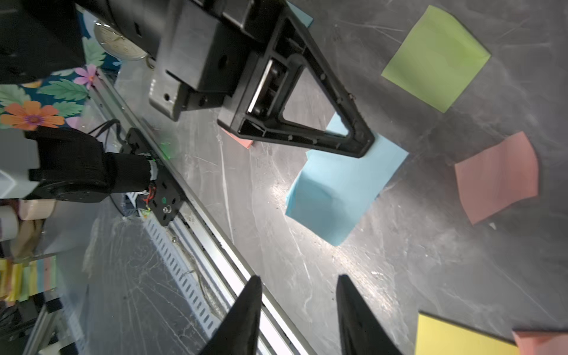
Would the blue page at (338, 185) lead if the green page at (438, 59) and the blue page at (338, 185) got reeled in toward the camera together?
yes
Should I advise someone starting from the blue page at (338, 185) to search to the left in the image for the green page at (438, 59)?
no
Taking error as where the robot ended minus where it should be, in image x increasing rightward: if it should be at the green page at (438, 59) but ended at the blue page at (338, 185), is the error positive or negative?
negative
